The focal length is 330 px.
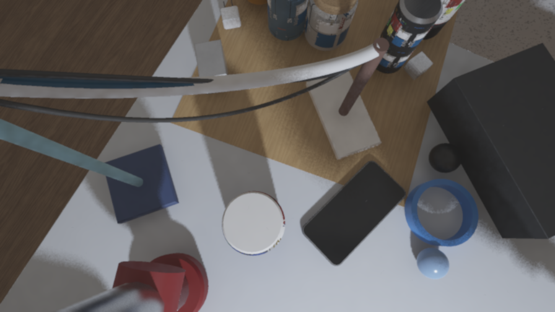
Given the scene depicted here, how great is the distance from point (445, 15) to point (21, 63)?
67.12 inches

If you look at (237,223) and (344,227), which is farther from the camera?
(344,227)

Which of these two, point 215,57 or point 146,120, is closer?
point 146,120

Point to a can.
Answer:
(407, 31)

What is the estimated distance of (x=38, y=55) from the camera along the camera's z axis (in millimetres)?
1467

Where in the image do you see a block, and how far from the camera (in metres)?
(417,65), 0.497 metres

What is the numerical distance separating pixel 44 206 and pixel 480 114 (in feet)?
4.96

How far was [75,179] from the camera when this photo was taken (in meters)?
1.34

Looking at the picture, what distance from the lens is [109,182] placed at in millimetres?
461

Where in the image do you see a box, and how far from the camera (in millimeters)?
[506, 138], 413 millimeters

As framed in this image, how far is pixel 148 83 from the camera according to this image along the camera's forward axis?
0.24 m

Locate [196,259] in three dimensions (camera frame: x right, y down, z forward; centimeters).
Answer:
(-11.1, 14.2, 44.9)

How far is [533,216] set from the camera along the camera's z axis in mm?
394

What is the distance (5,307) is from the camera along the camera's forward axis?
437 millimetres

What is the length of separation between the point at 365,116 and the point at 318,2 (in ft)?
0.56

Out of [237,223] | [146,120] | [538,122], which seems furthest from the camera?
[538,122]

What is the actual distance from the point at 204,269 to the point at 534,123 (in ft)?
1.54

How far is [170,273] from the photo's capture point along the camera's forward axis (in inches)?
12.70

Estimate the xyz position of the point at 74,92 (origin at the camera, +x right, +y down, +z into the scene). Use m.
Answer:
(-0.130, -0.040, 0.209)

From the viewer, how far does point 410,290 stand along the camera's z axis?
0.45 m
